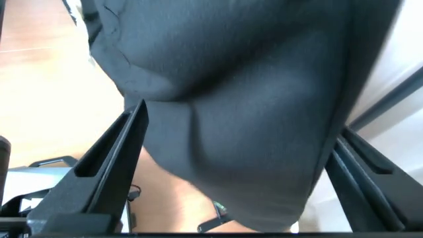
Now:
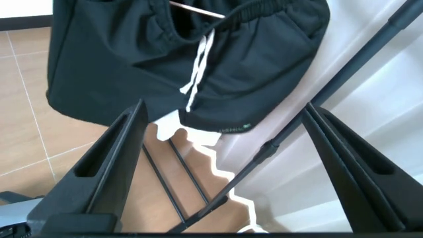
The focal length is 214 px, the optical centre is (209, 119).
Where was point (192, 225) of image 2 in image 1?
[226, 221]
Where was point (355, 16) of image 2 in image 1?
out of view
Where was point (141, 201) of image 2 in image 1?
[179, 188]
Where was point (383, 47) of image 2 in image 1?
out of view
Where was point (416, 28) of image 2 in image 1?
out of view
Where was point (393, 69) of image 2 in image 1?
out of view
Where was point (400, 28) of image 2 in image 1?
out of view
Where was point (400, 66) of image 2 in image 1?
out of view
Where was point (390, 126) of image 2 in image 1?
out of view
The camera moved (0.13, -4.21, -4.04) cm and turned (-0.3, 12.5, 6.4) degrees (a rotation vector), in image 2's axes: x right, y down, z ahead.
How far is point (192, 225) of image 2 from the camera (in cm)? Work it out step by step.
Match in image 1: (226, 221)
Lens distortion: small
With the camera's turn undone = (226, 221) rotated by (0.3, -12.5, -6.4) degrees = (190, 220)
Parallax in y = 220 - 225 = -5 px, too small to triangulate
Depth ≈ 110.0 cm
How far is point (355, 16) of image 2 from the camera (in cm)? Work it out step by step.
Match in image 1: out of view, so can't triangulate
Depth ≈ 51.6 cm
